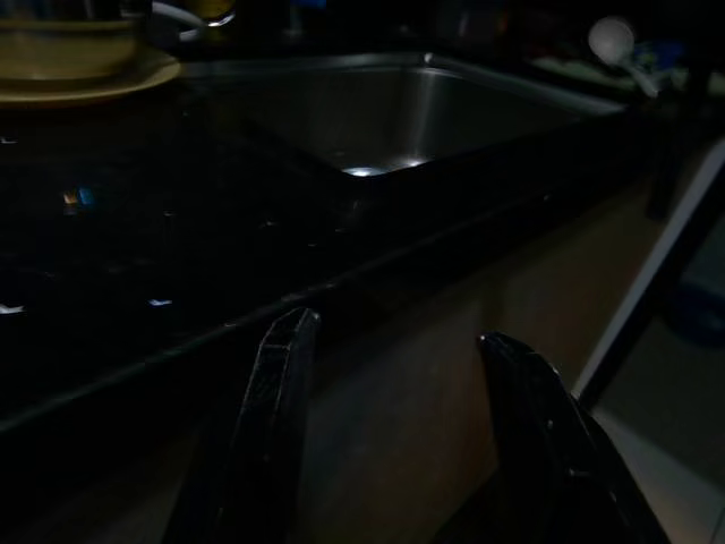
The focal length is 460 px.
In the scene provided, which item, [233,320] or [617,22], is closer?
[233,320]

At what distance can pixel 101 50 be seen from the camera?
358 millimetres

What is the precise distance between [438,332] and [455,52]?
66.9 centimetres

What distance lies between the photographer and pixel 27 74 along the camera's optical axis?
0.337 metres

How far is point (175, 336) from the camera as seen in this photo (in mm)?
136

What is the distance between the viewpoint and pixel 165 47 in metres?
0.537

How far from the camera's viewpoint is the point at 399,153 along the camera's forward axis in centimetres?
83.0

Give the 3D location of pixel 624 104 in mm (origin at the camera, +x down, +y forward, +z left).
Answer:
(-233, 657, -369)

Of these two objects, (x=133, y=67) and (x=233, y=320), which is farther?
(x=133, y=67)

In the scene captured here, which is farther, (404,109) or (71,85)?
(404,109)

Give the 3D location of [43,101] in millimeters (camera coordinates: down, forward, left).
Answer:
(-122, 337, 240)

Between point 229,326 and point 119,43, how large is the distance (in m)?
0.338

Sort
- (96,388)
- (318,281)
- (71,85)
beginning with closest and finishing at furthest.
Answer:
(96,388)
(318,281)
(71,85)

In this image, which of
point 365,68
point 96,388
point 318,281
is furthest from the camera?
point 365,68

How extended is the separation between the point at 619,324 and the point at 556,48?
0.606m

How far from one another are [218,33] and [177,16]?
0.128 metres

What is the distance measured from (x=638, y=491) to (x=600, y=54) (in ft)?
3.081

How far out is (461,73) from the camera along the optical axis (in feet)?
2.638

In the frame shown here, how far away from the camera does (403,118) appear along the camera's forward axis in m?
0.802

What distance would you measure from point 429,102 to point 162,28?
44.2 centimetres

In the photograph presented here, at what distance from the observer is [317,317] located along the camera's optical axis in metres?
0.116

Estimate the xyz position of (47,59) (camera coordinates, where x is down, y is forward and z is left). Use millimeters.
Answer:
(-154, 339, 238)

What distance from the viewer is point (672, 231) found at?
88.6 centimetres
